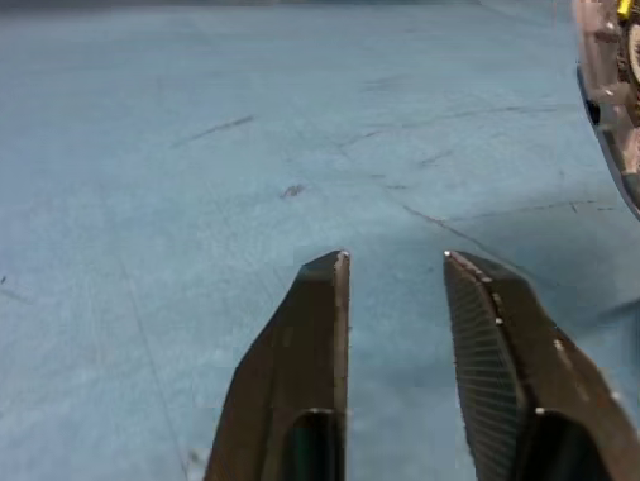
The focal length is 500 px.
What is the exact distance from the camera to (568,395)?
0.197 feet

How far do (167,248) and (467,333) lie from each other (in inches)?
4.39

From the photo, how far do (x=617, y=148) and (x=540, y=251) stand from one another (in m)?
0.062

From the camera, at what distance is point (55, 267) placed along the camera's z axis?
159mm

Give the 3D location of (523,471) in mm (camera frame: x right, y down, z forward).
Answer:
(26, 30, 62)

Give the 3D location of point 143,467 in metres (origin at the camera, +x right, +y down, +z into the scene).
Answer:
(-0.037, 0.048, 0.109)

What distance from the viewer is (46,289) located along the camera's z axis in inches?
5.95

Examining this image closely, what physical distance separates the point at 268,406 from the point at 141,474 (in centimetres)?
6.1

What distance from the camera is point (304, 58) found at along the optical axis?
31.5 cm

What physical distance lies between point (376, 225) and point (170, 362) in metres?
0.083

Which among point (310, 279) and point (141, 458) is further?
point (141, 458)

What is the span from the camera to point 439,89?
28.3cm

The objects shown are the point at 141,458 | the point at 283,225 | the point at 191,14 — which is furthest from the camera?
the point at 191,14

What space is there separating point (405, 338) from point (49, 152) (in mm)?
169

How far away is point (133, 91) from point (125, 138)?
0.177ft

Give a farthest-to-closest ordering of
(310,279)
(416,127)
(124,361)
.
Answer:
(416,127), (124,361), (310,279)

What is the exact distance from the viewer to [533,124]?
0.821ft

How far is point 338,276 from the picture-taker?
8.2 centimetres

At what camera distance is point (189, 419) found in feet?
0.387

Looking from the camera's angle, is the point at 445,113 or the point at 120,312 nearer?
the point at 120,312

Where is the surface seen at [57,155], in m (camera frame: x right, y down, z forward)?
(-0.108, -0.035, 0.212)

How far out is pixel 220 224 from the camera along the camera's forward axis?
0.577 ft

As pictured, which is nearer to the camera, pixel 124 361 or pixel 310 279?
pixel 310 279
